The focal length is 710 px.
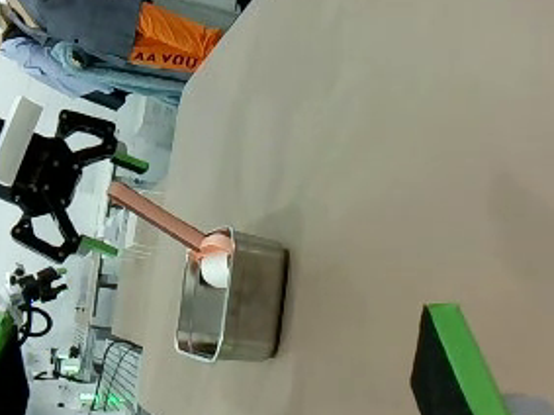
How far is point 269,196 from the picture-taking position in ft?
2.399

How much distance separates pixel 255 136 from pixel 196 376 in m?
0.308

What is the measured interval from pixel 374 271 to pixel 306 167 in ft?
0.586

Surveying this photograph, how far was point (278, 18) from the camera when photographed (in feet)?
2.628

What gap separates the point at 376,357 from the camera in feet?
1.516

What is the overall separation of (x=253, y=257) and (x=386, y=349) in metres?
0.200

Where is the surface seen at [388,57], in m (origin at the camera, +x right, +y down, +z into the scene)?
(0.085, -0.111, 0.520)

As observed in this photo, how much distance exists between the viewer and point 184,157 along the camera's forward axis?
117.6 centimetres

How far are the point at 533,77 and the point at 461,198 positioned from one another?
8.5 cm

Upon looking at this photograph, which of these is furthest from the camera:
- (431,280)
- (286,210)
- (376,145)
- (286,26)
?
(286,26)

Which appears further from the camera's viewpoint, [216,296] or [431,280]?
[216,296]

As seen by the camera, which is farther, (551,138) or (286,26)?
(286,26)

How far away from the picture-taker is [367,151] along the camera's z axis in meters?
0.532

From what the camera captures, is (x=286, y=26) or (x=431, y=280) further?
(x=286, y=26)

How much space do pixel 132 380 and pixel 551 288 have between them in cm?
215.8

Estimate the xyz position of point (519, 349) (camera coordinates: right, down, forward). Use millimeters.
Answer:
(119, 71, 331)

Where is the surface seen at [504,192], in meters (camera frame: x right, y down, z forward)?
(0.121, -0.006, 0.364)

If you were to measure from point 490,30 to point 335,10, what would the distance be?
264 millimetres

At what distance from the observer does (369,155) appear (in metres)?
0.526

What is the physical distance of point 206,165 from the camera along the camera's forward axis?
1024 mm

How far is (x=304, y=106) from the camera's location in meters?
0.676

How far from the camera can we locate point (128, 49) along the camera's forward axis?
3496 millimetres

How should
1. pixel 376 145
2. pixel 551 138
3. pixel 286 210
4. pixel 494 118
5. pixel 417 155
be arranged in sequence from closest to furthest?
1. pixel 551 138
2. pixel 494 118
3. pixel 417 155
4. pixel 376 145
5. pixel 286 210
